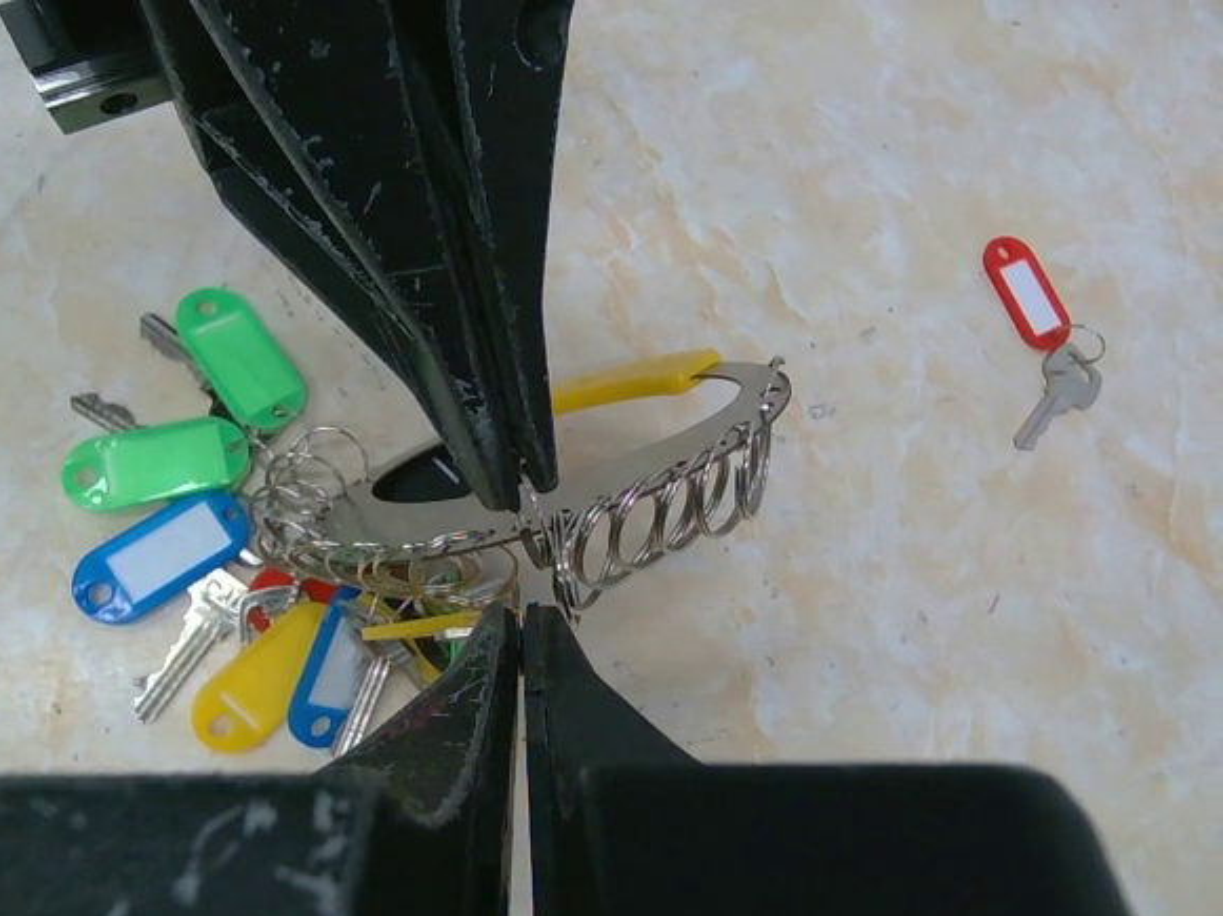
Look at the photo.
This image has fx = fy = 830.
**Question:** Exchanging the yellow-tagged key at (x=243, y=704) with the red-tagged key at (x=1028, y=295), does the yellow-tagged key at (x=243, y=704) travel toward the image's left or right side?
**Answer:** right

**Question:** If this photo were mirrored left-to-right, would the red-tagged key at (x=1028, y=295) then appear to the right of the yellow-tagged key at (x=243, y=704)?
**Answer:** no

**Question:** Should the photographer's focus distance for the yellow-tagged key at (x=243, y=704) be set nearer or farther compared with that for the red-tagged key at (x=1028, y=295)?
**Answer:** nearer

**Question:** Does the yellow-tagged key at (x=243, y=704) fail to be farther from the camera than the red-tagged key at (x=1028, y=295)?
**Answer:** yes

